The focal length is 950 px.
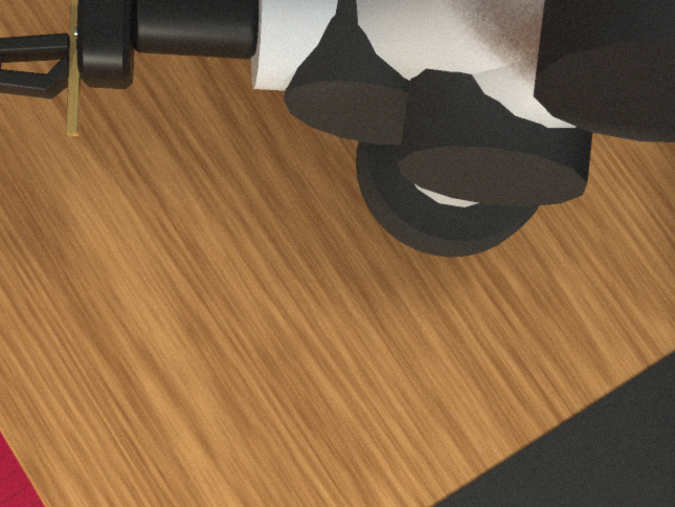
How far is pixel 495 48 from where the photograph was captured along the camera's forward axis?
40.5 cm

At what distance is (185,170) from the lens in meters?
0.613

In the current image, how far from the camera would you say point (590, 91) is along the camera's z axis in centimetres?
34.8

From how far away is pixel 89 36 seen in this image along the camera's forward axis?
1.561ft

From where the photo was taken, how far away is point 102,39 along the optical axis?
0.477 metres

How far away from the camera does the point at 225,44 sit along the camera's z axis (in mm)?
504

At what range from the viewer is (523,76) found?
0.403 meters

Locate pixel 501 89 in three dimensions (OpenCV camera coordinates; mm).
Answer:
(73, -73, 421)

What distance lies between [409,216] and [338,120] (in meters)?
0.082

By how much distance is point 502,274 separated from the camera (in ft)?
2.018

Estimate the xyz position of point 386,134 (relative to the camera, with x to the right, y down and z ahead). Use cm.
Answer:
(2.8, -6.8, 54.6)

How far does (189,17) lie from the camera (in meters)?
0.493

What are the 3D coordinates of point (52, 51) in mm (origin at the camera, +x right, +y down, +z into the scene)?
(-147, -104, 494)
